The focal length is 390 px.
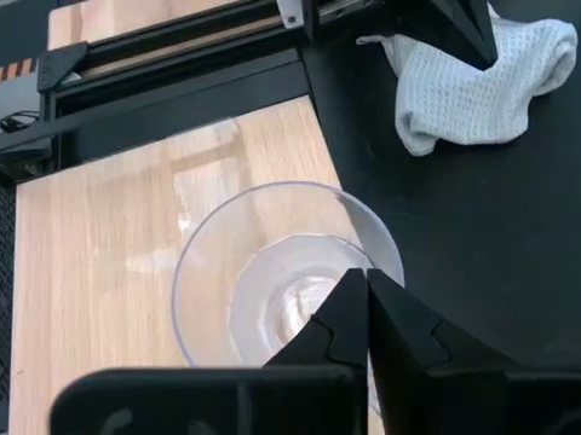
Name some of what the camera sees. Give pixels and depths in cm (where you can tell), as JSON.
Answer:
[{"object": "light wooden shelf", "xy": [110, 255], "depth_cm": 23.7}, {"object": "small clear glass cup", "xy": [285, 272]}, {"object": "crumpled white cloth", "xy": [472, 73]}]

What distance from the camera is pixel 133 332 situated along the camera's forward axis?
21.7 centimetres

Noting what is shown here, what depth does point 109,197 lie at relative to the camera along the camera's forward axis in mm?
253

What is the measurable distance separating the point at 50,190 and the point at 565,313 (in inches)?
15.44

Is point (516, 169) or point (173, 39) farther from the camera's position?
point (173, 39)

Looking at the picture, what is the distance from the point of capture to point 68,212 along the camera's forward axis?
0.833ft

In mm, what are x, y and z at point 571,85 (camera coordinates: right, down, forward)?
(291, -138, 376)

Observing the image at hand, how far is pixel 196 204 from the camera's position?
239 millimetres

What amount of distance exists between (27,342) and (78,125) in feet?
0.40

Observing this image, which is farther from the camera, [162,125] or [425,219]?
[425,219]

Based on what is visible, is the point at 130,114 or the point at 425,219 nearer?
the point at 130,114

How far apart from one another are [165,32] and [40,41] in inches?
69.66

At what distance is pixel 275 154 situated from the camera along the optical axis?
0.795ft

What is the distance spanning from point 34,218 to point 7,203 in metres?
0.68

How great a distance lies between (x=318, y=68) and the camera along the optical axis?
0.45 meters

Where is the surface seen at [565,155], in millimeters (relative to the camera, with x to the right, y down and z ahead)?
(264, -60, 349)

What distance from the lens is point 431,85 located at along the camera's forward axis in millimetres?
359

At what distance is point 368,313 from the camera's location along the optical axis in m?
0.08
